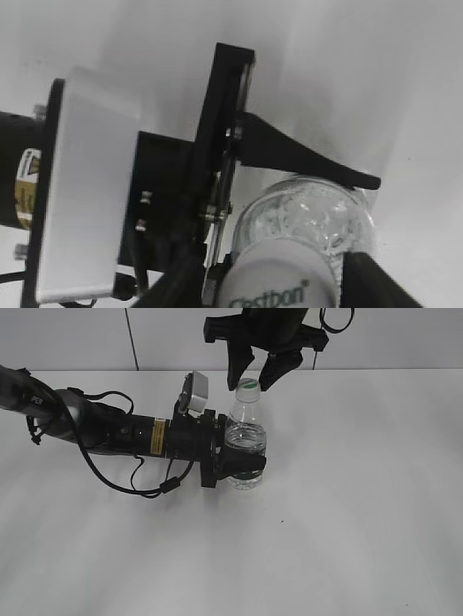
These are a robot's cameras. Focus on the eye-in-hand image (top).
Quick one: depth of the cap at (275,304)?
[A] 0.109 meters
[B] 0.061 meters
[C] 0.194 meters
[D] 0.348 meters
[A]
